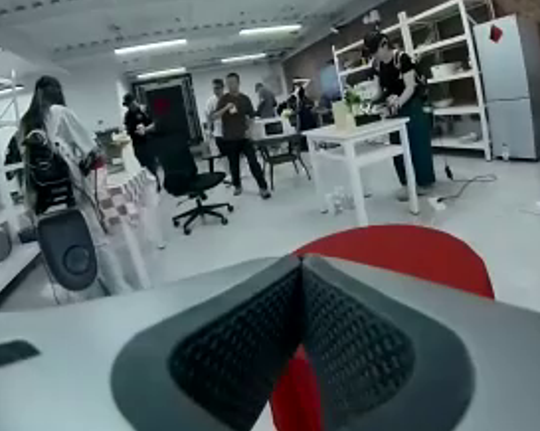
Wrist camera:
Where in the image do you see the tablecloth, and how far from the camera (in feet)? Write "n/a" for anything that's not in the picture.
[410, 256], 2 feet

